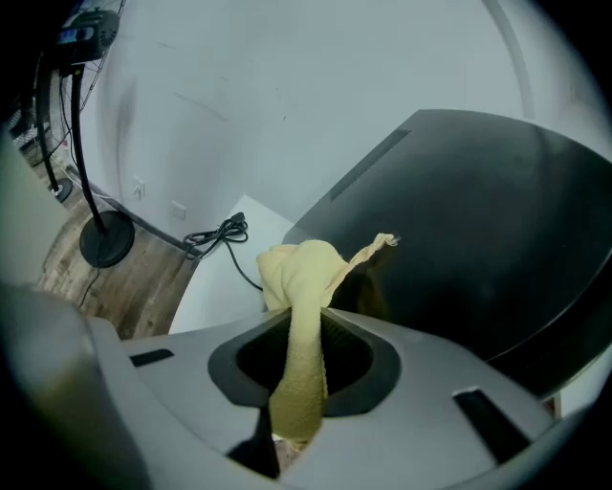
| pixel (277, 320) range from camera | 92 mm |
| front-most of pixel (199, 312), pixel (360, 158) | pixel (199, 312) |
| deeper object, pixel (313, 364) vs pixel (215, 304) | pixel (215, 304) |
